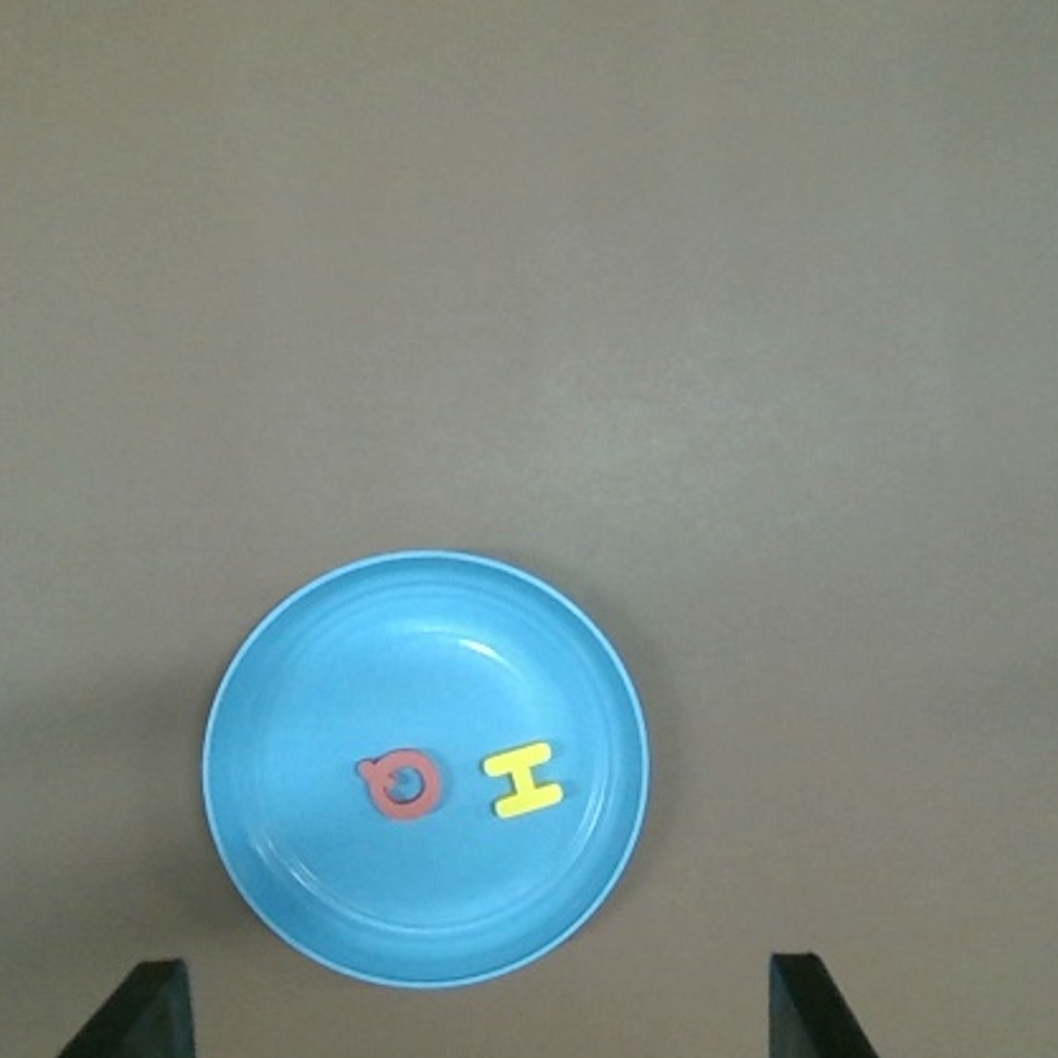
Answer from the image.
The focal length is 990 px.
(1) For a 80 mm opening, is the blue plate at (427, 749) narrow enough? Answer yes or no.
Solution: No.
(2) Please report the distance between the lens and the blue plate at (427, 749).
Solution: Approximately 0.455 m.
